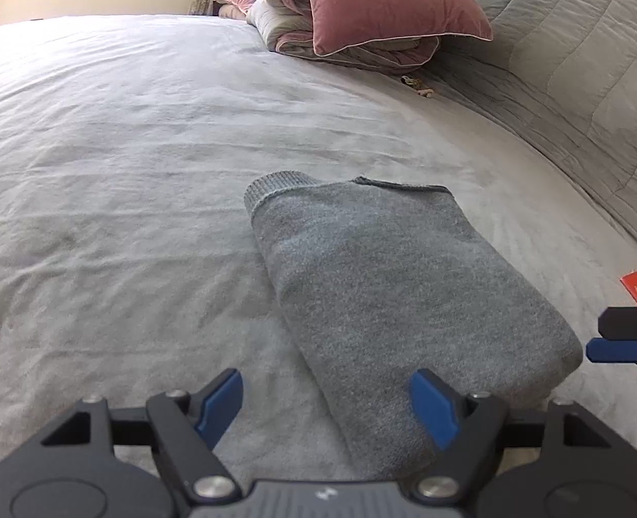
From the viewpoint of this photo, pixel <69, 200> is 9.5 inches away.
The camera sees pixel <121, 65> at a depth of 20.8 inches.
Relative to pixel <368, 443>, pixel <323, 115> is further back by 14.7 inches.
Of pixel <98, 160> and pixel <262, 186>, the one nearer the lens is pixel <262, 186>.
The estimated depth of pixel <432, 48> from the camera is 36.7 inches.
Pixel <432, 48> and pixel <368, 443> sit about 42.3 inches from each other.
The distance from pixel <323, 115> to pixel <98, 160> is 12.8 inches.
